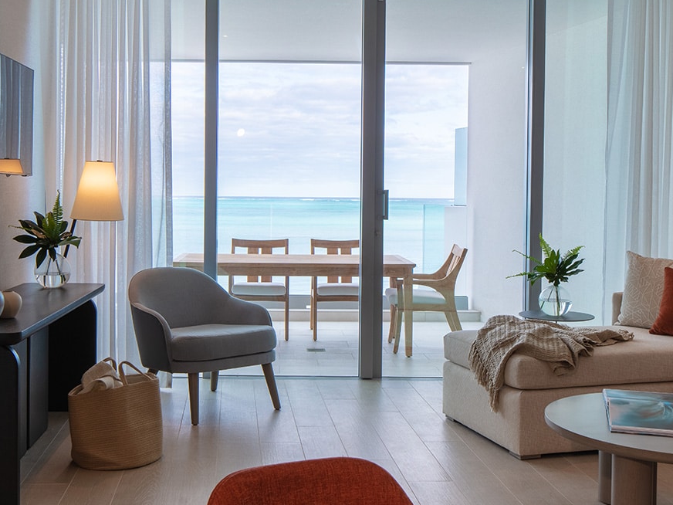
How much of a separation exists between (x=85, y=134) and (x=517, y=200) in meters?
2.79

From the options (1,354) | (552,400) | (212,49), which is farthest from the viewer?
(212,49)

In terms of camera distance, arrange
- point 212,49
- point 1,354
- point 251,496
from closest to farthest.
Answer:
point 251,496, point 1,354, point 212,49

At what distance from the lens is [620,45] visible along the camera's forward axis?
5125 millimetres

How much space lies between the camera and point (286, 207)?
213 inches

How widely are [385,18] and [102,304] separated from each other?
101 inches

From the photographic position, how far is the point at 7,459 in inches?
119

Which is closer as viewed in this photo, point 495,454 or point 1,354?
point 1,354

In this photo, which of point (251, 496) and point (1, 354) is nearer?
point (251, 496)

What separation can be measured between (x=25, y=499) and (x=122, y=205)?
2.12 metres

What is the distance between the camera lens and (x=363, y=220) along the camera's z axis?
5395 mm

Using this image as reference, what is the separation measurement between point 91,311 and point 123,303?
56 centimetres

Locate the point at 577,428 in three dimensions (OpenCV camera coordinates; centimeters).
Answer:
(82, 60, 287)

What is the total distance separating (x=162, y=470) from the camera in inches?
141

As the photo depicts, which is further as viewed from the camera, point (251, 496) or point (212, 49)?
point (212, 49)

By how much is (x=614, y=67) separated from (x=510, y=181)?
959mm

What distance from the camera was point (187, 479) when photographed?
3455 mm

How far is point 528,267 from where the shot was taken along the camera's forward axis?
5439 mm

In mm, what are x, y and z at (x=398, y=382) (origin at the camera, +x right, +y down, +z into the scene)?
(396, 829, 5372)

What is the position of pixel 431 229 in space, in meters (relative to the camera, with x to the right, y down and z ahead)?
(0.62, -0.15, 5.44)

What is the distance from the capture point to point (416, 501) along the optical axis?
3.23 m

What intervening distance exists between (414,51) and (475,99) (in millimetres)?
517

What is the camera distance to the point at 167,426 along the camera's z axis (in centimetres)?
426
